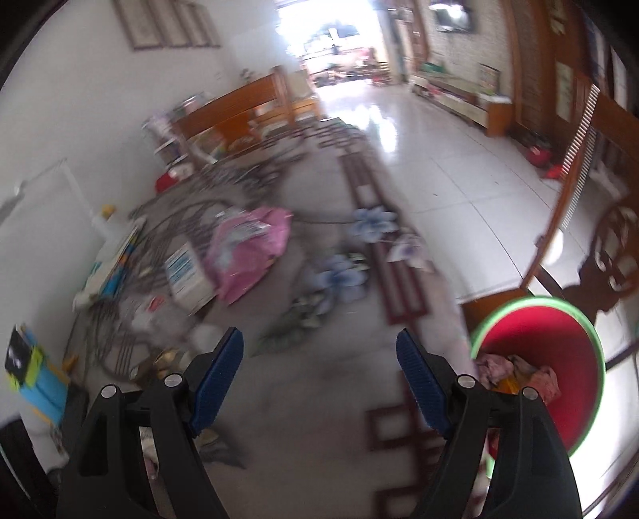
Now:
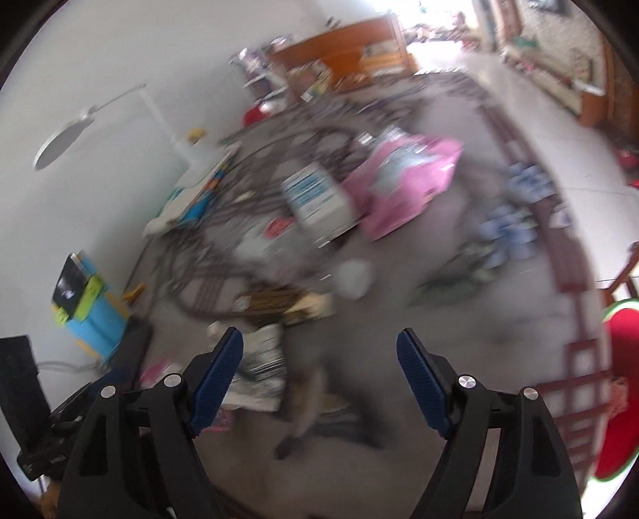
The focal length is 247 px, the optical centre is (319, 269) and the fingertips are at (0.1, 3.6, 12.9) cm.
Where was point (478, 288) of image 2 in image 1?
[308, 334]
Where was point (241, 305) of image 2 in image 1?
[134, 373]
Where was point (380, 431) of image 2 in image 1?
[242, 455]
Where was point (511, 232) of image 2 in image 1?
[341, 279]
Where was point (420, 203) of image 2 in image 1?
[261, 269]
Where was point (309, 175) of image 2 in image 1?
[182, 255]
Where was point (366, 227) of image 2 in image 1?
[220, 296]
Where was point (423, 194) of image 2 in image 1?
[262, 260]
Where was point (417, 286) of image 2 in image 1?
[258, 339]
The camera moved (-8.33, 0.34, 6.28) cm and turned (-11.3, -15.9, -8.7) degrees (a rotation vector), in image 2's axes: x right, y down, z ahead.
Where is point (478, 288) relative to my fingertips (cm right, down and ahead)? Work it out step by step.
In image 1: (308, 334)
Lens distortion: too large to triangulate
Depth ≈ 17.0 cm
Right of the camera ≈ 12.9 cm
Down from the camera ≈ 1.6 cm
Offset = (right, down, depth) - fingertips = (12.9, 1.6, 17.0) - (0.1, 3.6, 12.9) = (12.8, -2.0, 4.1) cm
Would the fingertips close on that exact spot? no
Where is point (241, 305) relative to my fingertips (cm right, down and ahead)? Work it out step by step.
In image 1: (134, 373)
Lens distortion: too large to triangulate
Depth ≈ 20.5 cm
Right of the camera ≈ -6.8 cm
Down from the camera ≈ 3.1 cm
Offset = (right, down, depth) - fingertips = (-6.8, 3.1, 20.5) - (0.1, 3.6, 12.9) = (-6.9, -0.5, 7.6) cm
Would the fingertips close on that exact spot? no
